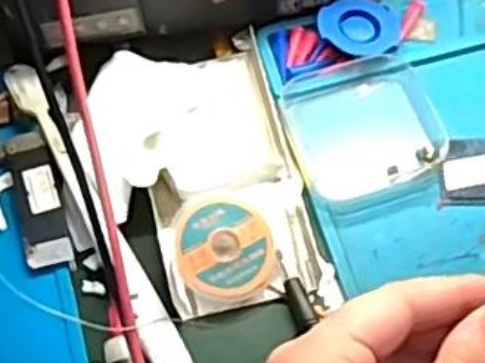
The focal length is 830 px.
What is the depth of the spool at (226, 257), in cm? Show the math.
Opposite edges: (225, 194), (225, 304)
Real size ≈ 4.5 cm
Apparent size = 304 - 194 = 110 px
Depth = focal length * real size / apparent size = 830 * 4.5 / 110 = 34.0 cm
